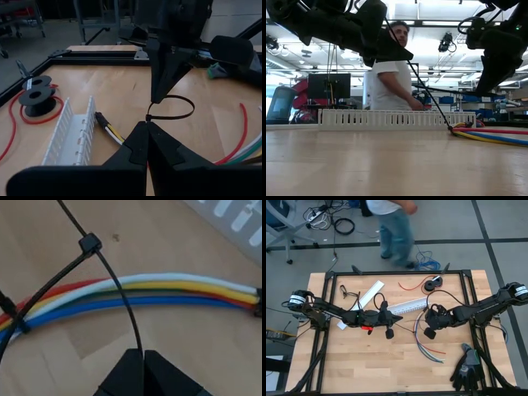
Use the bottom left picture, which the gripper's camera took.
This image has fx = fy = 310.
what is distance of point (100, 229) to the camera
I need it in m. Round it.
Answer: 0.21
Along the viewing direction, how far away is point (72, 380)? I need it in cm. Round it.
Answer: 18
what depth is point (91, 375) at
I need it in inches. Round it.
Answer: 7
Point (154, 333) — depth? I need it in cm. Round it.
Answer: 19
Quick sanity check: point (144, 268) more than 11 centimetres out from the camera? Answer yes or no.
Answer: yes
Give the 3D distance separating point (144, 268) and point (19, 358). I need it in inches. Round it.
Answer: 4
